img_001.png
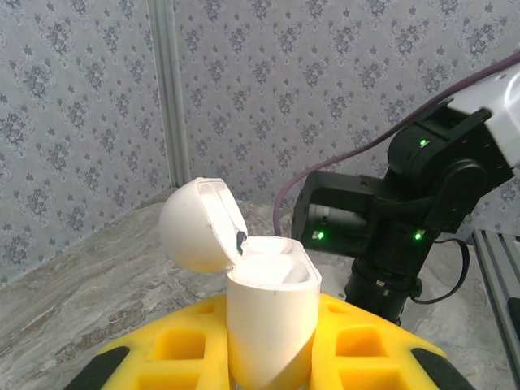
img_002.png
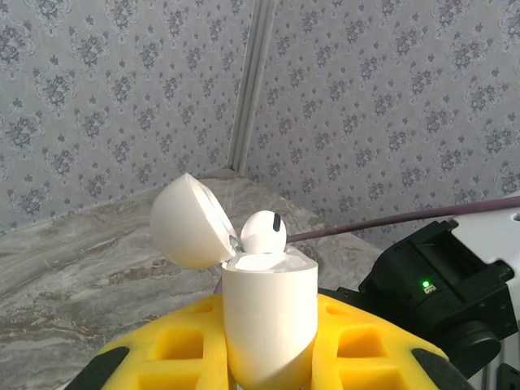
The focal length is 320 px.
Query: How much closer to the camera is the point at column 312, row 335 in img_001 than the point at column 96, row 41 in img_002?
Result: 19 inches.
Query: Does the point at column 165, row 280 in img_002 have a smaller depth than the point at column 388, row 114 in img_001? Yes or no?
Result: Yes.
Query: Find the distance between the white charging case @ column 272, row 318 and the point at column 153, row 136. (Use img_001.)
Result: 32 inches.
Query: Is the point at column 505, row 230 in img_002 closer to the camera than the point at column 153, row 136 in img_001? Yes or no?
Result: Yes.
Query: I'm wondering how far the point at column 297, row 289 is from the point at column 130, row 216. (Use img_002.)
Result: 25 inches.
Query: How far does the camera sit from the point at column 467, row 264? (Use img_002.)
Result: 7 inches.
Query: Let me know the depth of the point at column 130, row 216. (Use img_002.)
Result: 25 inches.
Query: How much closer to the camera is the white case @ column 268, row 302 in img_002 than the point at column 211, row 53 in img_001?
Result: 27 inches.
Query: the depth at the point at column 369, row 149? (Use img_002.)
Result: 27 inches.
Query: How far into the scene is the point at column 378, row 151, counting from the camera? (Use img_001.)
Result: 26 inches.
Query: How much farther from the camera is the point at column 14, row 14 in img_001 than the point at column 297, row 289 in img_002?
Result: 17 inches.
